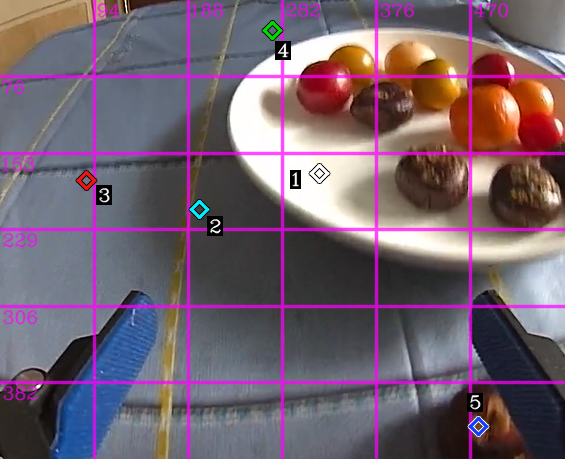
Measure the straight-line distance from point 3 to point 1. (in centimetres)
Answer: 16.2 centimeters.
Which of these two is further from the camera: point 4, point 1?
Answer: Point 4.
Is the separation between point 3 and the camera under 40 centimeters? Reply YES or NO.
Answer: YES.
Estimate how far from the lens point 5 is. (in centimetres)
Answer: 12.2 centimeters.
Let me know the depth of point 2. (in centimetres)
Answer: 23.7 centimeters.
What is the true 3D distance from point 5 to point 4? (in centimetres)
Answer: 42.4 centimeters.
